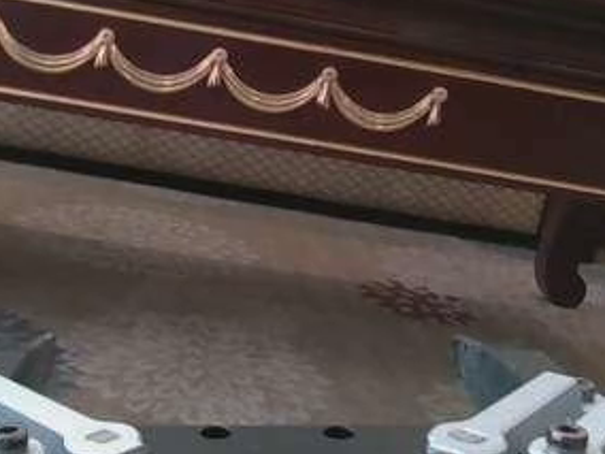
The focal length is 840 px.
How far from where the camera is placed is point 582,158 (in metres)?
0.866

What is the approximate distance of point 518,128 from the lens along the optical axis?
0.848 metres

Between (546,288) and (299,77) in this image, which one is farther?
(546,288)

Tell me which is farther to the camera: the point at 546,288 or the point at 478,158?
the point at 546,288

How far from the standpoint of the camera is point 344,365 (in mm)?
1134

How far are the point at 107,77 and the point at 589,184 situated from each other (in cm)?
49.4

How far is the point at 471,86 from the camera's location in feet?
2.716

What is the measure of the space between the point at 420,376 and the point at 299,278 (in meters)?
0.395

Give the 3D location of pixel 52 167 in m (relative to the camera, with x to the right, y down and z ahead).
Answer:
(-0.605, -0.144, 1.966)

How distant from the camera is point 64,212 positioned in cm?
159.7

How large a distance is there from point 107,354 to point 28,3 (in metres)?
0.441

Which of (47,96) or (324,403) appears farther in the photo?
(324,403)

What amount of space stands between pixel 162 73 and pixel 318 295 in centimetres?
69.7

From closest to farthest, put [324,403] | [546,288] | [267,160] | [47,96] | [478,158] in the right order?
[47,96]
[478,158]
[324,403]
[546,288]
[267,160]

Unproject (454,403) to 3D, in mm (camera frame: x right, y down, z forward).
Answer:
(187, 218, 1082)

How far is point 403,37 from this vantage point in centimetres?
80.4

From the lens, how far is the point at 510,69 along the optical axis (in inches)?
32.63

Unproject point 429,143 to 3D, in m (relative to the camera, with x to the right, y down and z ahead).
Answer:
(0.124, -0.084, 0.842)

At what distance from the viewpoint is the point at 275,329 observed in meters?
1.207

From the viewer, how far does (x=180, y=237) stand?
5.223 feet

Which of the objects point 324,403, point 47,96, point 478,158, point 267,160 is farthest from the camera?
point 267,160

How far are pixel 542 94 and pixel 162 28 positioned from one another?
0.377 metres

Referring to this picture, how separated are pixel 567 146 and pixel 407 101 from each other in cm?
17.0
